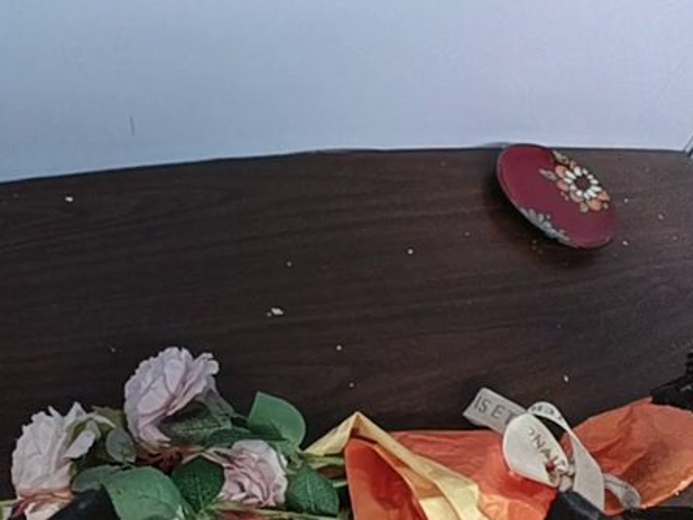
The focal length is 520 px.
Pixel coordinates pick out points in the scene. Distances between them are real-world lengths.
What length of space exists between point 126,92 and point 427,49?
28.1 cm

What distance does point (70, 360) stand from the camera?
1.089 ft

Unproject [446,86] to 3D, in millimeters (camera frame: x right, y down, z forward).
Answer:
(104, -180, 518)

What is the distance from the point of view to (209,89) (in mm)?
435

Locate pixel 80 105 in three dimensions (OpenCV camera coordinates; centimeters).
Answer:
(-22.8, -13.4, 39.8)

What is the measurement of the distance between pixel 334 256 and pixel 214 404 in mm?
181

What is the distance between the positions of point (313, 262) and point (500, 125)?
1.003ft

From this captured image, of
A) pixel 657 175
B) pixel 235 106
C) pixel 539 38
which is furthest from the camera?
pixel 657 175

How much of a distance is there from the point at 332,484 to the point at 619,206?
0.506 meters

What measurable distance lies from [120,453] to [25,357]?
12.7 centimetres

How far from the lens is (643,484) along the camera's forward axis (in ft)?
1.003

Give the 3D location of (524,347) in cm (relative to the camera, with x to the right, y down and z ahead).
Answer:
(15.3, 7.5, 42.9)

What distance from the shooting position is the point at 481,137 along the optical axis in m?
0.597

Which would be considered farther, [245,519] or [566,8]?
[566,8]

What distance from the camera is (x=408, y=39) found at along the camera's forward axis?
460 millimetres

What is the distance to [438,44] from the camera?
474mm

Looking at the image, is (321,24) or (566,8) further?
(566,8)

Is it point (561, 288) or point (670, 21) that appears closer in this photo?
point (561, 288)

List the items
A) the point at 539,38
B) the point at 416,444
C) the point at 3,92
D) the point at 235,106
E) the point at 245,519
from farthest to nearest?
the point at 539,38 → the point at 235,106 → the point at 3,92 → the point at 416,444 → the point at 245,519

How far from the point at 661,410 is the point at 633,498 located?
0.303 ft

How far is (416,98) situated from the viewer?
0.520 m

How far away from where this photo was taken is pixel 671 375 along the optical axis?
0.447 metres

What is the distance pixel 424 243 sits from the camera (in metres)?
0.477
